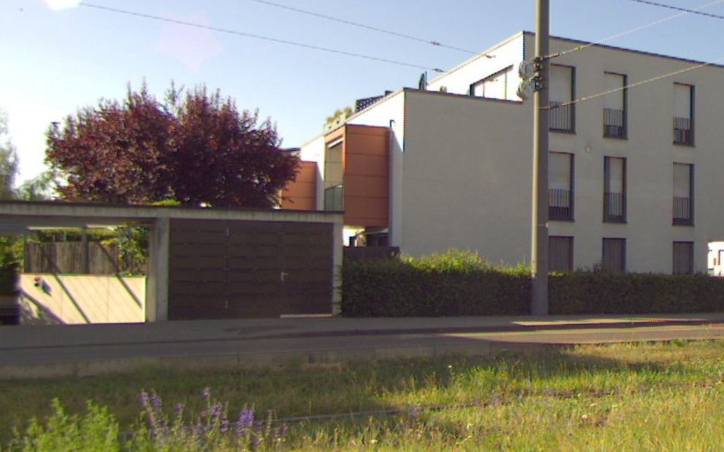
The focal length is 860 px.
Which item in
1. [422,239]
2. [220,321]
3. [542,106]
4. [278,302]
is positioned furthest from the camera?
[422,239]

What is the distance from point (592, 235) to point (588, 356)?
17.9 metres

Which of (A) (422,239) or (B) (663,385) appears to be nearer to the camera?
(B) (663,385)

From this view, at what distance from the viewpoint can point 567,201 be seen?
29342 mm

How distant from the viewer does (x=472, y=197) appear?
28.0 metres

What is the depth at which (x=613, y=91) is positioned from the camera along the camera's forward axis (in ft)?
99.1

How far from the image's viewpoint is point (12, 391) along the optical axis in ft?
33.4

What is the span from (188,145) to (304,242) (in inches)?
308

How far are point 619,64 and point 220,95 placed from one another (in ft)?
46.0

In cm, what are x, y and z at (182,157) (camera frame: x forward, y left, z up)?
(2799, 521, 199)

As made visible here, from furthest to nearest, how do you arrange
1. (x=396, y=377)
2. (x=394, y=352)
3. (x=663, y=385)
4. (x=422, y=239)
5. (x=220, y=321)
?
1. (x=422, y=239)
2. (x=220, y=321)
3. (x=394, y=352)
4. (x=396, y=377)
5. (x=663, y=385)

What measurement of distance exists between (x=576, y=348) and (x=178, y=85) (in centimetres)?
1941

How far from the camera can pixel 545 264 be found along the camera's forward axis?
28987mm

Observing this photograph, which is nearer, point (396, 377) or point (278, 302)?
point (396, 377)

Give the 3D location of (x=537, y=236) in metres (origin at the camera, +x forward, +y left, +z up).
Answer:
(24.02, -4.94, -0.30)

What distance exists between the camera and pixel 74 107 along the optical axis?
113ft

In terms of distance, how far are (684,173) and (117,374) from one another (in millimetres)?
25443

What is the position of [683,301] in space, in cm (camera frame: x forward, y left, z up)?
(2614, -1016, -232)

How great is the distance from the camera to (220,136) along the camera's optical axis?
30201 mm

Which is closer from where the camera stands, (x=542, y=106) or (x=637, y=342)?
(x=637, y=342)

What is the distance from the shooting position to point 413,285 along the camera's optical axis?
911 inches

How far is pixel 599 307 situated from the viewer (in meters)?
24.3

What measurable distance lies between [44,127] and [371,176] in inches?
526
